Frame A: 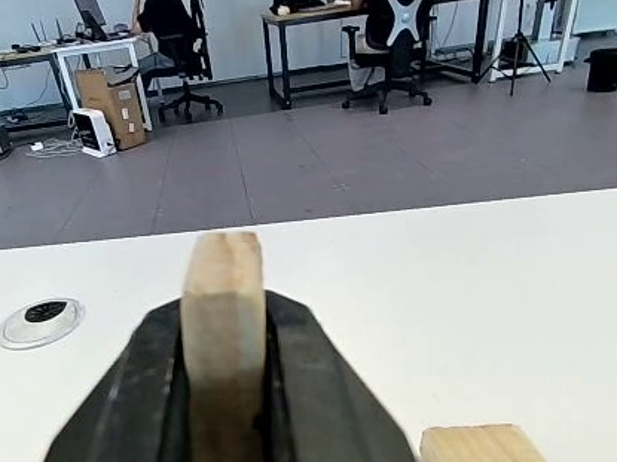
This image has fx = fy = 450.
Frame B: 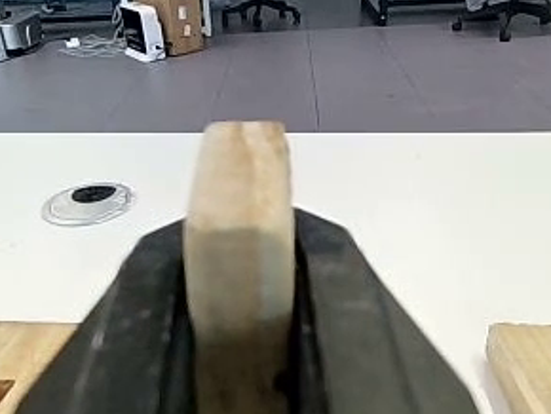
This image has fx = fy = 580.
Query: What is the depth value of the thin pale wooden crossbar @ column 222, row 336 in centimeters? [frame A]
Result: Approximately 6.6 centimeters.
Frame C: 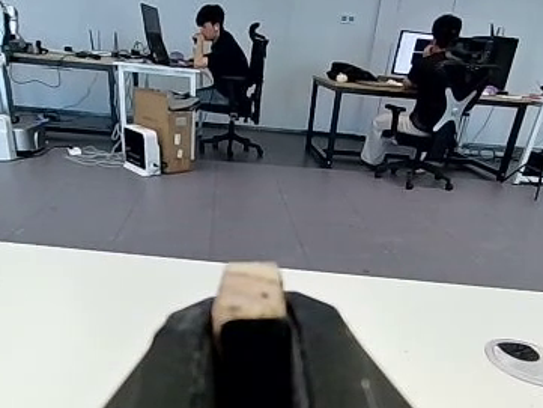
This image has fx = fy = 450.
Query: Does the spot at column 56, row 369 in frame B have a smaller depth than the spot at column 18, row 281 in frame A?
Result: Yep.
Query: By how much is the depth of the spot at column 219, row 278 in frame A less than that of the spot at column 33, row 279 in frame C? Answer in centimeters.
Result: 32.1 centimeters.
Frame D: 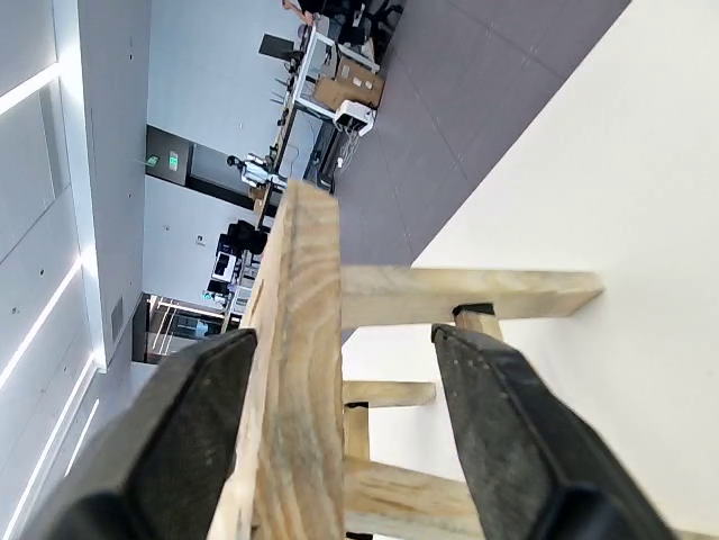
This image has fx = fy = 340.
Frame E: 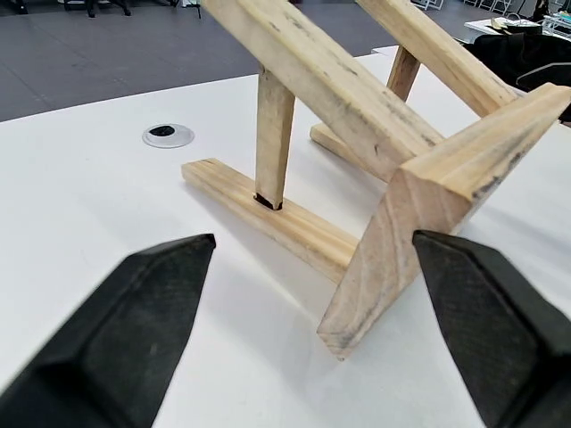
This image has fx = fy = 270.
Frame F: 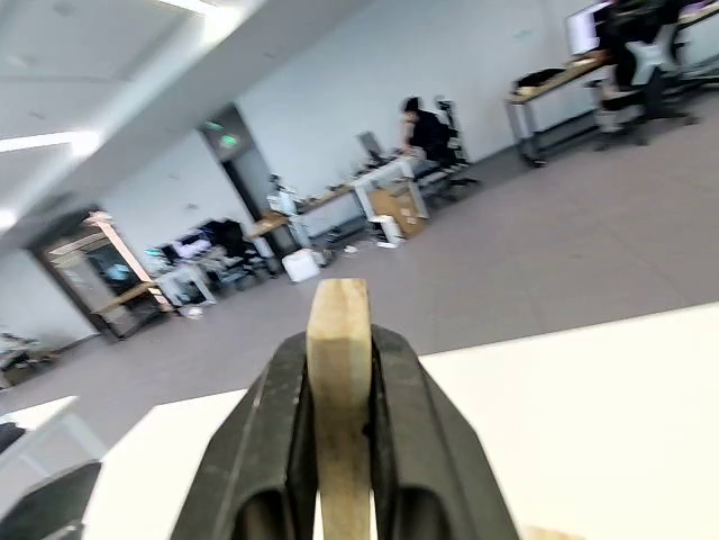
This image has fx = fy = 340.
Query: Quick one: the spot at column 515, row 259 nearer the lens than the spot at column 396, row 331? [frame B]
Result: Nope.
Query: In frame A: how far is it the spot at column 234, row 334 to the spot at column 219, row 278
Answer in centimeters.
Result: Approximately 0.9 centimeters.
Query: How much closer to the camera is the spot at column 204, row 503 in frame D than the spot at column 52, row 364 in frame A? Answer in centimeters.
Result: 20.5 centimeters.
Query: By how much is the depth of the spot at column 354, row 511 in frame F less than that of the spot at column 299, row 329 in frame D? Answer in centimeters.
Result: 2.1 centimeters.
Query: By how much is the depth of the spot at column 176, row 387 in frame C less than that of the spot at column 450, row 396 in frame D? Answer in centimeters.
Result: 2.8 centimeters.
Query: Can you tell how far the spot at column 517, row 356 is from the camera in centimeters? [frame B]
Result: Approximately 20.6 centimeters.
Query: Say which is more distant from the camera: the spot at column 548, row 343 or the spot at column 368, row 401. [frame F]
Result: The spot at column 548, row 343.
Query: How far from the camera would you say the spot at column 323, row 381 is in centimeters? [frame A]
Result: Approximately 6.3 centimeters.
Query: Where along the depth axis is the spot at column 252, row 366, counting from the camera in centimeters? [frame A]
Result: Approximately 6.7 centimeters.
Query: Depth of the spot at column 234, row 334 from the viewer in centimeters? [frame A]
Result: Approximately 6.6 centimeters.
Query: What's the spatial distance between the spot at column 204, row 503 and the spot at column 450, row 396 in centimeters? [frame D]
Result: Approximately 6.1 centimeters.
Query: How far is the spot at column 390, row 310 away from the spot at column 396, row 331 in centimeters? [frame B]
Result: Approximately 0.3 centimeters.
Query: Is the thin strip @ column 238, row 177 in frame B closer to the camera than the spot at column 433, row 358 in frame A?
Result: Yep.
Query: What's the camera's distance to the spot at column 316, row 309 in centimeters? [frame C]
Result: Approximately 8.2 centimeters.
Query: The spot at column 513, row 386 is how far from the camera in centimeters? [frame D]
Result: Approximately 6.5 centimeters.
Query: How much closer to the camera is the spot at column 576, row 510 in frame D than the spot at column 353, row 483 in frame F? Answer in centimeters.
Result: 2.6 centimeters.
